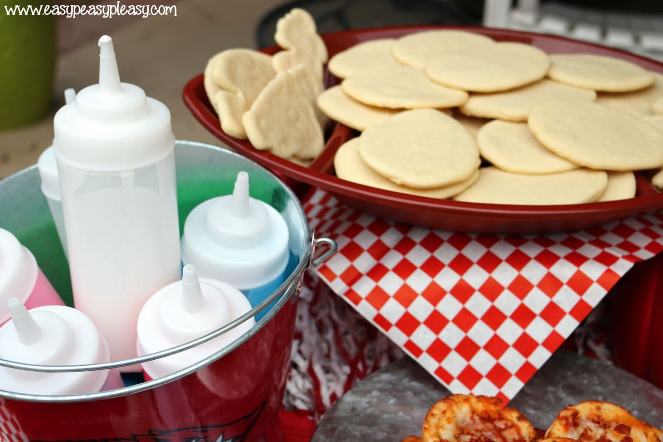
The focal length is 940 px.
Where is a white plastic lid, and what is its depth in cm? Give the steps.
Position in the image: (112, 124)
Opposite edges: (55, 117), (171, 130)
Size in pixels = sqrt((171 - 55)^2 + (130 - 117)^2) = 117 px
Physical size ≈ 5.6 cm
Distance from the camera = focal length * physical size / size in pixels = 940 * 5.6 / 117 = 45.0 cm
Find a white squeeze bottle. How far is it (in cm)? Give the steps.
Position in the image: (117, 200)
Opposite edges: (106, 36), (125, 370)
Size in pixels = sqrt((125 - 106)^2 + (370 - 36)^2) = 335 px
Physical size ≈ 16.6 cm
Distance from the camera = focal length * physical size / size in pixels = 940 * 16.6 / 335 = 46.6 cm
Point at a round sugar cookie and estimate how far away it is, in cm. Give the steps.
Position in the image: (535, 187)
Opposite edges: (455, 197), (606, 184)
Size in pixels = sqrt((606 - 455)^2 + (197 - 184)^2) = 152 px
Physical size ≈ 9.5 cm
Distance from the camera = focal length * physical size / size in pixels = 940 * 9.5 / 152 = 58.8 cm
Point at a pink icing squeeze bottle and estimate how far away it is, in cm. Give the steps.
Position in the image: (188, 321)
Opposite edges: (138, 353), (237, 290)
Size in pixels = sqrt((237 - 138)^2 + (353 - 290)^2) = 117 px
Physical size ≈ 5.9 cm
Distance from the camera = focal length * physical size / size in pixels = 940 * 5.9 / 117 = 47.4 cm
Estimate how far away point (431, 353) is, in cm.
58.9
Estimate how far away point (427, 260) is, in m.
0.608
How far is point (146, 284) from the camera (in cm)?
49.6
